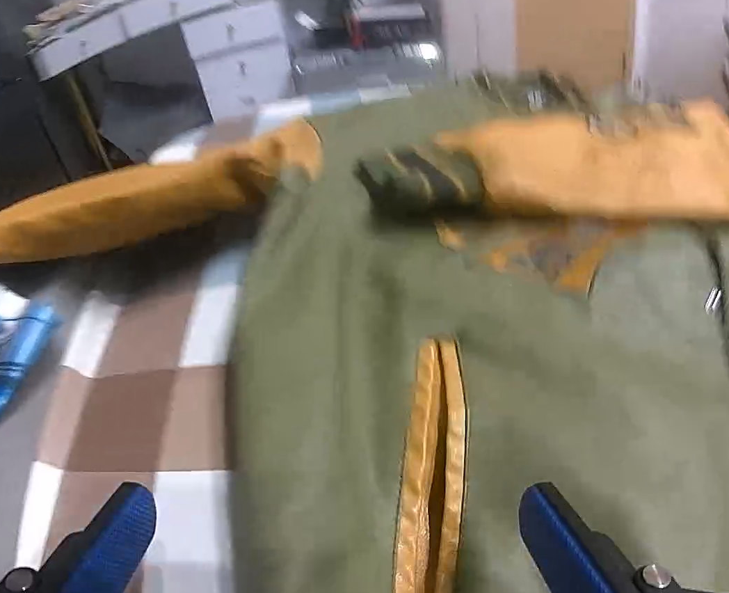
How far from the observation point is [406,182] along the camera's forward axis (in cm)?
27.5

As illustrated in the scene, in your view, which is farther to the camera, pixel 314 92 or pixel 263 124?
pixel 314 92

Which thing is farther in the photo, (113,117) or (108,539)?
(113,117)

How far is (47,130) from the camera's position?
1274 mm

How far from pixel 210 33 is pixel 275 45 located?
0.232 meters

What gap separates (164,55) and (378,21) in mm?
900

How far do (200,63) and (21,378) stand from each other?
148.3 centimetres

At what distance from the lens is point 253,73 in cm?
136.8

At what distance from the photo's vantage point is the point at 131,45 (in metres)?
1.246

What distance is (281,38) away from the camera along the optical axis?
1.298m

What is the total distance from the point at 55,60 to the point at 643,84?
8.080 feet

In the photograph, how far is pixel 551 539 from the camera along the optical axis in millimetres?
82

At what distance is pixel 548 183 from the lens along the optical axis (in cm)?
27.2

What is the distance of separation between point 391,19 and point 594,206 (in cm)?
115.8

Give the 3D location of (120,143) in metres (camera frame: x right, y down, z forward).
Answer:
(-0.961, -0.664, 1.478)

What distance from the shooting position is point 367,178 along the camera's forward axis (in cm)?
28.5

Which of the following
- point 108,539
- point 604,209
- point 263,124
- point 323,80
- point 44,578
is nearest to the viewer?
point 44,578

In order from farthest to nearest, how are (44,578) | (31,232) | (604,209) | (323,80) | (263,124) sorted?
(323,80)
(263,124)
(604,209)
(31,232)
(44,578)

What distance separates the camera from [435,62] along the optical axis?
1191mm

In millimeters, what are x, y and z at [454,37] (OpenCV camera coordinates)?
(319, -914, 1287)

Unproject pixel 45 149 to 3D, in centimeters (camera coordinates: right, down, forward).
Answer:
(-125.8, -66.4, 133.0)

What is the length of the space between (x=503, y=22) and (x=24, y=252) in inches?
62.48

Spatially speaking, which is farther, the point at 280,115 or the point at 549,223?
the point at 280,115
